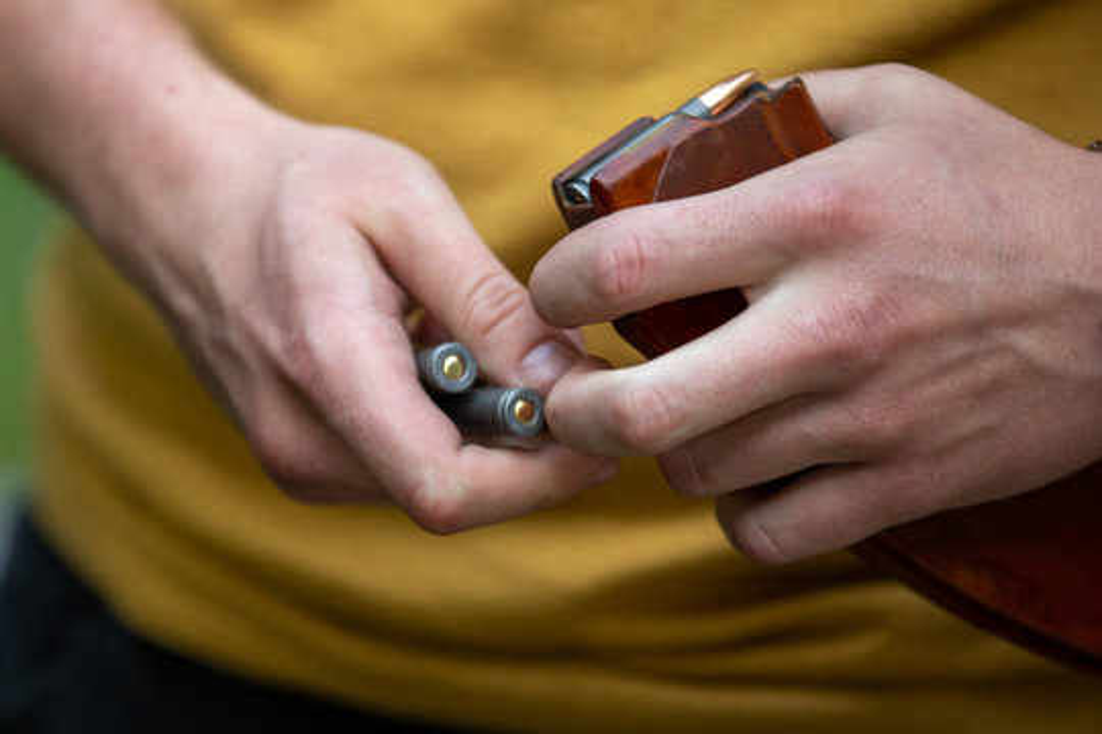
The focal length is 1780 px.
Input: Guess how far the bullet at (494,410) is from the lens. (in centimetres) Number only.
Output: 46.0
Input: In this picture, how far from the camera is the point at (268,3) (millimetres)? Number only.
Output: 566
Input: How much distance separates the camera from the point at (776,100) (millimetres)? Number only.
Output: 449
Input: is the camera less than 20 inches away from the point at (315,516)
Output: nope
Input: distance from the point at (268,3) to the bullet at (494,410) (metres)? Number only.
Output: 0.181
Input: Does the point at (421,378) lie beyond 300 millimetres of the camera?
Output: yep
